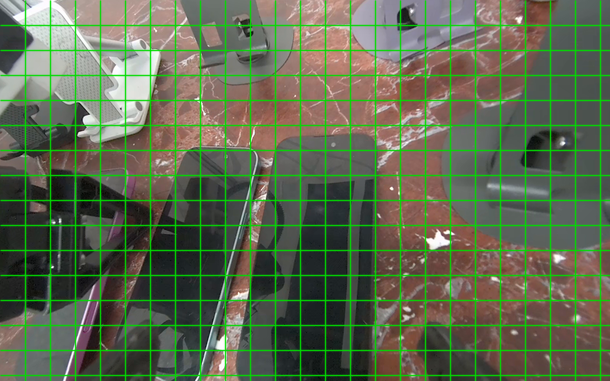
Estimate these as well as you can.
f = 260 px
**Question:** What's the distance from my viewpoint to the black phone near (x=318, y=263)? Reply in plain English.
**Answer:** The black phone near (x=318, y=263) is at a depth of 156 mm.

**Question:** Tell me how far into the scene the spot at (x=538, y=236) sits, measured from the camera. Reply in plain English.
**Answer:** From the viewpoint of this photo, the spot at (x=538, y=236) is 144 mm away.

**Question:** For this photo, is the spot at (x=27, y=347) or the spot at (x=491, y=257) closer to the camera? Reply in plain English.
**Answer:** Of the two, the spot at (x=27, y=347) and the spot at (x=491, y=257), the one nearest the camera is the spot at (x=491, y=257).

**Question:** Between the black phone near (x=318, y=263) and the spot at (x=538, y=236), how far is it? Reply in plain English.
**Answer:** Measured in 3D, the distance from the spot at (x=538, y=236) to the black phone near (x=318, y=263) is 113 mm.

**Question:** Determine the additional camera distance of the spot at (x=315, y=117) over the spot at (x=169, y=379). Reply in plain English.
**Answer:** Along the optical axis, the spot at (x=315, y=117) is offset behind the spot at (x=169, y=379) by 55 mm.

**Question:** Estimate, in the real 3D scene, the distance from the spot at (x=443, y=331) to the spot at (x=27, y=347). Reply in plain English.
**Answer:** The actual distance between the spot at (x=443, y=331) and the spot at (x=27, y=347) is close to 270 mm.

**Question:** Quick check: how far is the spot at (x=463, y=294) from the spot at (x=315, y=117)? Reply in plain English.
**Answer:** In the real scene, the spot at (x=463, y=294) and the spot at (x=315, y=117) are separated by 142 mm, point to point.

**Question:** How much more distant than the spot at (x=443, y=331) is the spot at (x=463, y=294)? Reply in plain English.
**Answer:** Measured from the camera, the spot at (x=463, y=294) sits behind the spot at (x=443, y=331) by 52 mm.

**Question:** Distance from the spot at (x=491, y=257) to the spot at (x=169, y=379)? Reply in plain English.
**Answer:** The spot at (x=491, y=257) lies at a distance from the spot at (x=169, y=379) of about 190 mm.

